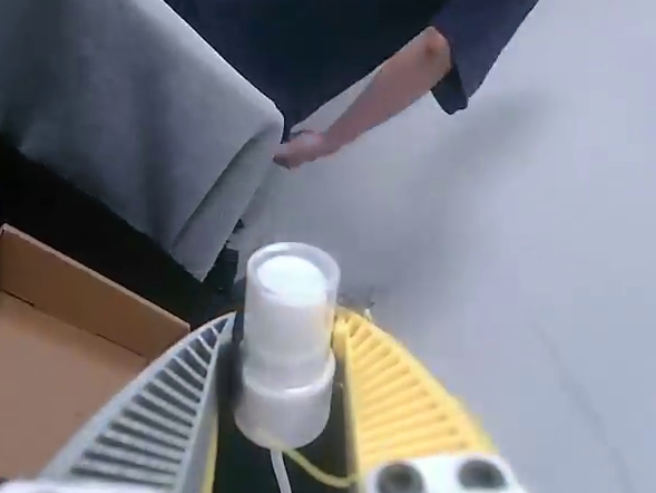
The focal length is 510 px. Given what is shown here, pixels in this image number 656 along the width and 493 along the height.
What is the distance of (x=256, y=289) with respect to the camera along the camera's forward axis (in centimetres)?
11.0

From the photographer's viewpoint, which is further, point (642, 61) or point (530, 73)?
point (530, 73)

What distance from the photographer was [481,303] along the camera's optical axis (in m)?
0.976

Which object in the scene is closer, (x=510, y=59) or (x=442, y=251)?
(x=442, y=251)

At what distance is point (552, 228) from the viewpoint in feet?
3.134

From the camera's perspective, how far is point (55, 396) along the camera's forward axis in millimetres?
340

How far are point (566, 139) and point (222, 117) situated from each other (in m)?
0.851

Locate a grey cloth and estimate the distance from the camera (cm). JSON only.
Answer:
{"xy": [111, 117], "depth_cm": 41.5}

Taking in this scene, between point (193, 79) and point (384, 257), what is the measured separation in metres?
0.900

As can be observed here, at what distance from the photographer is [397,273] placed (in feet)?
3.900

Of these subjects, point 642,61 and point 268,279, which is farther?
point 642,61

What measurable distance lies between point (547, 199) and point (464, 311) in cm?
27.1

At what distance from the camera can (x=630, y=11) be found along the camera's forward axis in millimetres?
1105

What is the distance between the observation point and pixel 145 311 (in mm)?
393

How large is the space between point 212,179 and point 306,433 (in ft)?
1.223

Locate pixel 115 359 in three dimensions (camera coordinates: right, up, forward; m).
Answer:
(-0.170, -0.091, 0.401)

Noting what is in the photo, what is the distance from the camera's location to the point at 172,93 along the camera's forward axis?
0.406 m

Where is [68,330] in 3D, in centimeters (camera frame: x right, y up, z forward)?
(-19.8, -6.4, 38.1)
